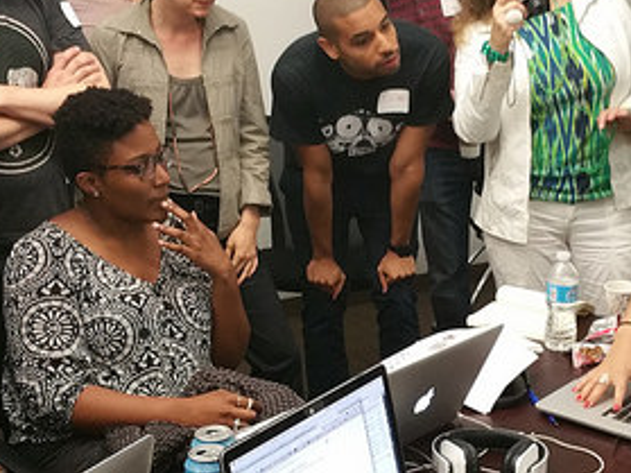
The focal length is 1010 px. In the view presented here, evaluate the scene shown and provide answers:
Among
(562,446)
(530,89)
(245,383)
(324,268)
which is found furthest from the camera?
(324,268)

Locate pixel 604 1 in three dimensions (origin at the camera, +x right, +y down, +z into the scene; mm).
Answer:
(784, -639, 2695)

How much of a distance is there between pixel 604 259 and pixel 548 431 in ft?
2.98

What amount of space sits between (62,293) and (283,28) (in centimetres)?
299

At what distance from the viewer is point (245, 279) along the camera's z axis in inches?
111

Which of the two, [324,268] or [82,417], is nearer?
[82,417]

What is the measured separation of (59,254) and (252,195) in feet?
2.91

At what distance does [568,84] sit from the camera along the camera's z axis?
264 cm

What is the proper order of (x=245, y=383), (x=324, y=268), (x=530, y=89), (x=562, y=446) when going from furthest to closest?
(x=324, y=268) → (x=530, y=89) → (x=245, y=383) → (x=562, y=446)

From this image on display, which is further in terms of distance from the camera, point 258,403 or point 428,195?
point 428,195

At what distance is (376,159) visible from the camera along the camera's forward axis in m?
3.12

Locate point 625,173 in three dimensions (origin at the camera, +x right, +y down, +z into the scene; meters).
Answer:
(0.83, -0.17, 2.66)

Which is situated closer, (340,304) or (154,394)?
(154,394)

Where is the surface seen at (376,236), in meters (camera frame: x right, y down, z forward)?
(0.20, 0.00, 3.26)

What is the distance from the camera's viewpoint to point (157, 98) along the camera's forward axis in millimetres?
2806

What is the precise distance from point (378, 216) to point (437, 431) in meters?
1.42

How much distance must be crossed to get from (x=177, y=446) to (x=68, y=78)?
3.21ft

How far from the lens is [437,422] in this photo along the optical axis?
185cm

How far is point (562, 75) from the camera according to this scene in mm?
2645

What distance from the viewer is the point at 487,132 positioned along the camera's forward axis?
2.71 meters

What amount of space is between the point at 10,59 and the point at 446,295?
5.15ft

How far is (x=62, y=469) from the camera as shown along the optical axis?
2.04 metres

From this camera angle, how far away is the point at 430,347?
73.3 inches
